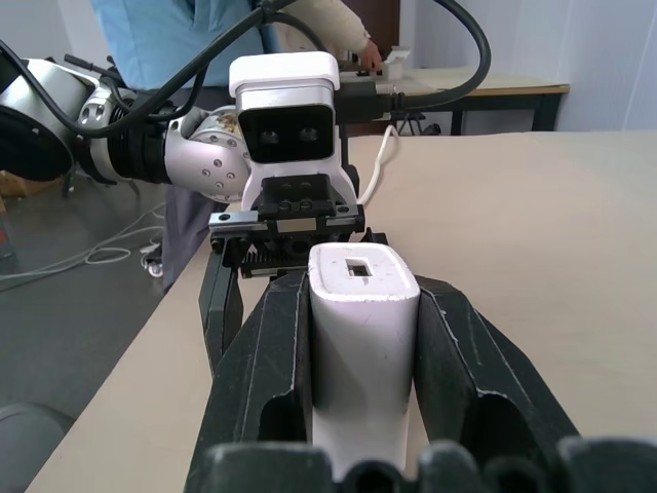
In the real scene, the point at column 340, row 331 and the point at column 202, row 292 are separated by 10 cm, point to point.
Measured from the camera, the point at column 334, row 231 sits behind the point at column 340, row 331 by 10 cm.
Looking at the point at column 286, row 321 and the point at column 401, row 98, the camera sits closer to the point at column 286, row 321.
The direct distance between the point at column 401, row 98 and the point at column 334, row 231 works out to 7 cm.
